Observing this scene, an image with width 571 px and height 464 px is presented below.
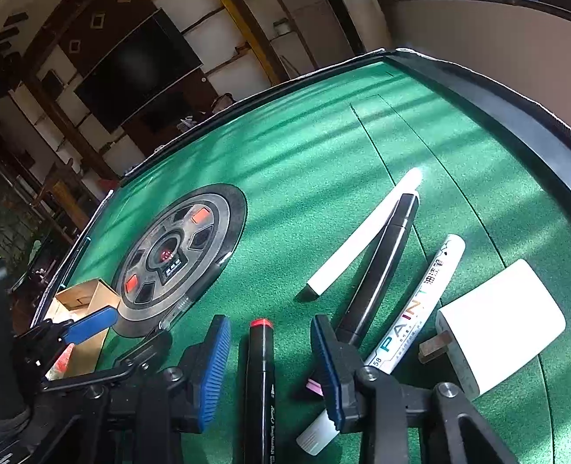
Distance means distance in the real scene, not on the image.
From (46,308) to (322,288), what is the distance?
24.22 inches

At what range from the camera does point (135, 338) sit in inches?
8.87

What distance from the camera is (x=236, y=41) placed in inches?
72.72

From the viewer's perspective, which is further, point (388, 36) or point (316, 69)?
point (316, 69)

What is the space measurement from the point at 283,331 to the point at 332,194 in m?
0.128

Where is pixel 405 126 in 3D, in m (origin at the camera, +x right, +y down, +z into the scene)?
(0.134, -0.120, 0.265)

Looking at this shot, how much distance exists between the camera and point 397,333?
0.119 m

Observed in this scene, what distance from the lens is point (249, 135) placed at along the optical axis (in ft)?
1.472

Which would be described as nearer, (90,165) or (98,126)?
(98,126)

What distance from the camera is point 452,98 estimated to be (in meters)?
0.264

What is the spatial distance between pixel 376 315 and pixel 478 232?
9.0 centimetres

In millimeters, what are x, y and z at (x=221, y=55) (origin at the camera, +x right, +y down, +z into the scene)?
(-524, -1547, 1934)

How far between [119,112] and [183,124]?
2.316ft

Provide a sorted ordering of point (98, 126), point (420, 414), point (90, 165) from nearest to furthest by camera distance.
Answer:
point (420, 414) < point (98, 126) < point (90, 165)

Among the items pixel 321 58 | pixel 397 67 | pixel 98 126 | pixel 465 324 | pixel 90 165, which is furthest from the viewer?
pixel 90 165

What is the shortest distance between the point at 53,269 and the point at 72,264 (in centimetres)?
141.2

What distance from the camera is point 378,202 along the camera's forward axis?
0.207 metres

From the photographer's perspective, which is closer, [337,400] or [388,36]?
[337,400]

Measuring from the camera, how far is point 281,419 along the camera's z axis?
12.4cm

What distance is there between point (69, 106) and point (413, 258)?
3.383m

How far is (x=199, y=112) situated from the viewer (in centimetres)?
229.3

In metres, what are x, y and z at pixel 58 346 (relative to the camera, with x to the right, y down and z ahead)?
(-0.174, 0.084, 0.137)

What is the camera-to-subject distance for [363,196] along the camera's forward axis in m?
0.219
